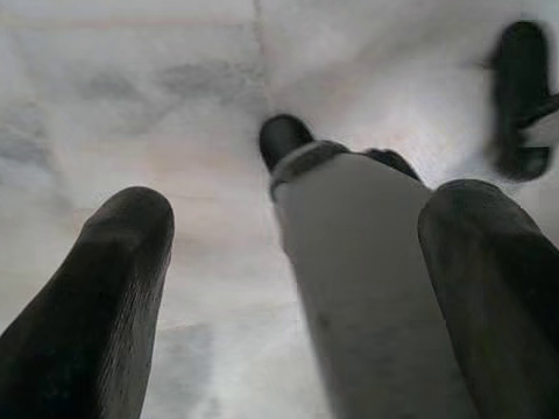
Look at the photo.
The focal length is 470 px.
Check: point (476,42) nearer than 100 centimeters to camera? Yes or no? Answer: Yes.
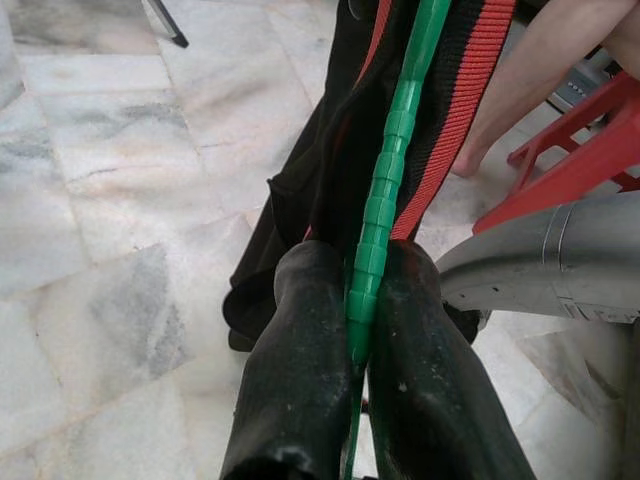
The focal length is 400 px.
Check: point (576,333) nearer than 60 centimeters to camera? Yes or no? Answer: No.
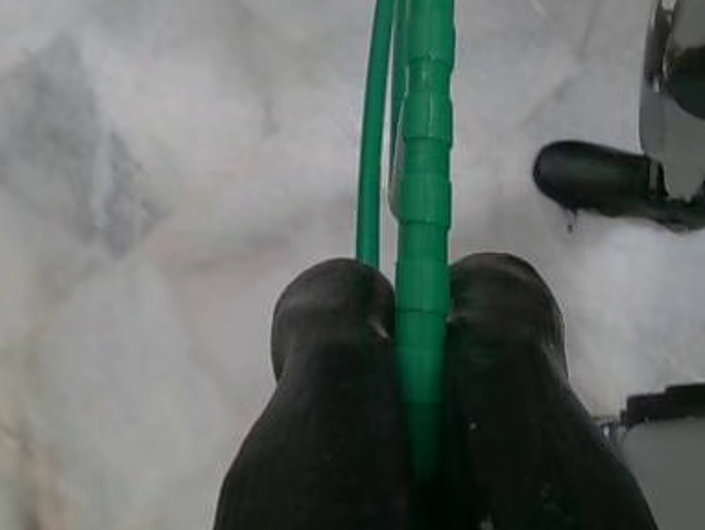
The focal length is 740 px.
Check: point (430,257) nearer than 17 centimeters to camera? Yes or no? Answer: Yes.
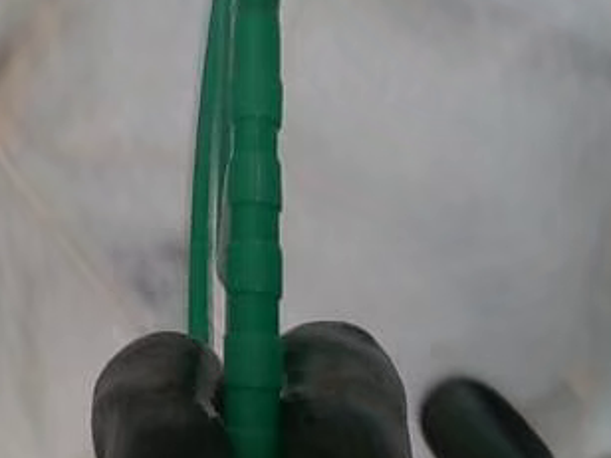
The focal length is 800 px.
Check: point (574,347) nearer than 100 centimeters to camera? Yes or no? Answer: Yes.
